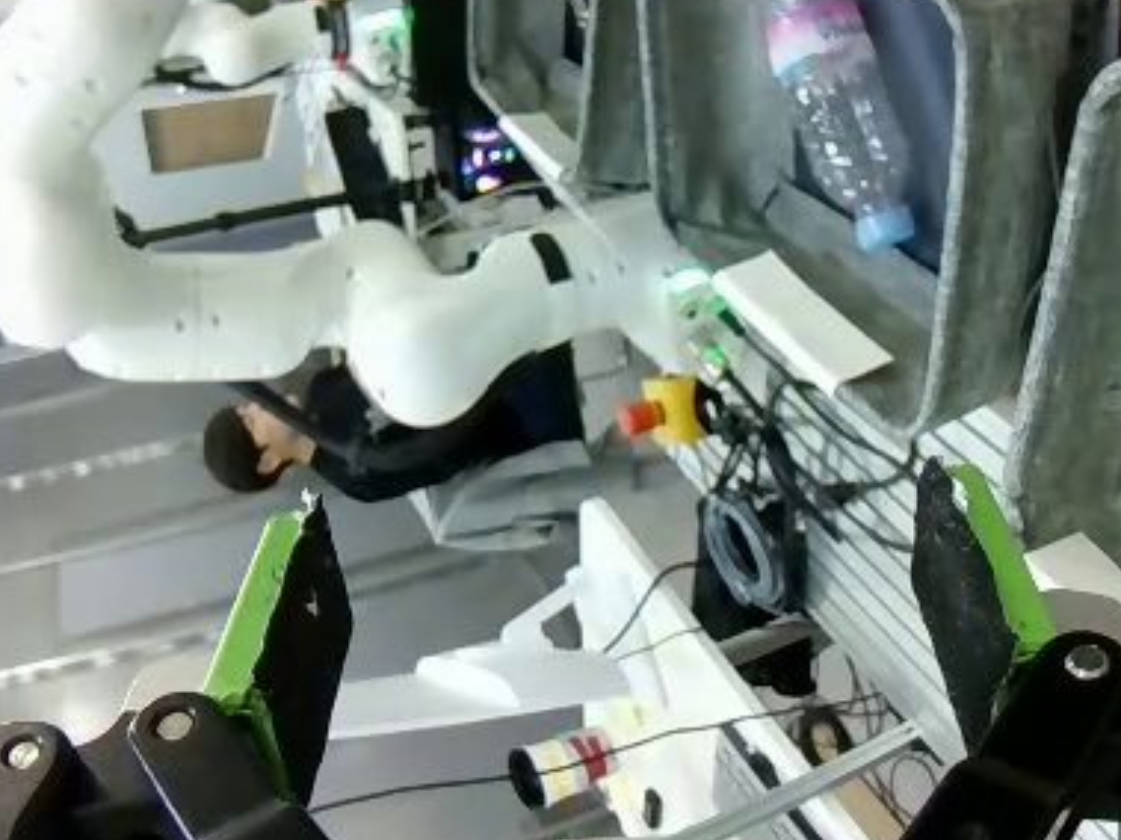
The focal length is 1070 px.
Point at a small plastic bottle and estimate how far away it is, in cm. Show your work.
Position in the image: (823, 57)
Endpoints: (796, 118), (882, 87)
Size in pixels = √((882 − 796)² + (118 − 87)²) = 91 px
Physical size ≈ 5.3 cm
Depth = focal length × physical size / size in pixels = 1070 × 5.3 / 91 = 62.3 cm
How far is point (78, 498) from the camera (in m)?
3.826
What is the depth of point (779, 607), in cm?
109.2
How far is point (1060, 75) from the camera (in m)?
0.427
